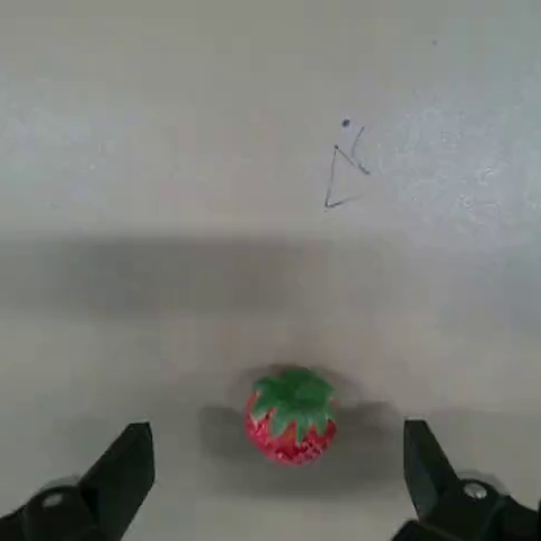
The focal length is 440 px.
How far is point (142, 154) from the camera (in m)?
0.157
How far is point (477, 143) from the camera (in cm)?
15.2
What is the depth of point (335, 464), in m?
0.168
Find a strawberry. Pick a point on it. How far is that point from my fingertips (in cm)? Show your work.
Where the fingertips would meet: at (281, 425), depth ≈ 15.6 cm
Strawberry: at (290, 415), depth ≈ 14.7 cm
Forward = object depth − fingertip depth = 14.7 − 15.6 = -0.9 cm
Right of the fingertips ≈ 0.3 cm
Down from the fingertips ≈ -0.6 cm
Straight-line distance = √(forward² + right² + down²) = √((-0.9)² + 0.3² + (-0.6)²) = 1.1 cm
